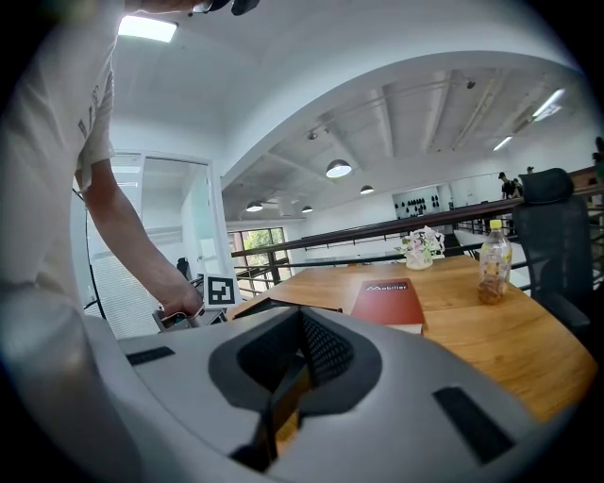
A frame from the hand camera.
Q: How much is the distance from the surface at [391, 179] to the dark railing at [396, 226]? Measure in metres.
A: 5.46
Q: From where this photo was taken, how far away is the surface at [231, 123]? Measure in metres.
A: 1.75
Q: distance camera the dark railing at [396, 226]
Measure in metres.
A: 0.81
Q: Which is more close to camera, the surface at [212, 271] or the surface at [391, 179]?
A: surface at [212, 271]
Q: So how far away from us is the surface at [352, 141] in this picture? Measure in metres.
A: 3.63
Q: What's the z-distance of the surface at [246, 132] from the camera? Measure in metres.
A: 1.50
